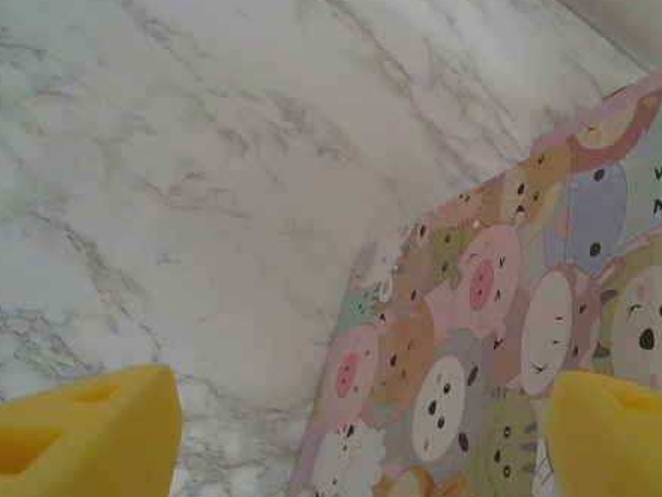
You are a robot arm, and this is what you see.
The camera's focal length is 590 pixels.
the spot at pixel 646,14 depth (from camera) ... 67.4 cm
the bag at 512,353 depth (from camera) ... 24.8 cm
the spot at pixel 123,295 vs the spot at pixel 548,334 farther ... the spot at pixel 123,295
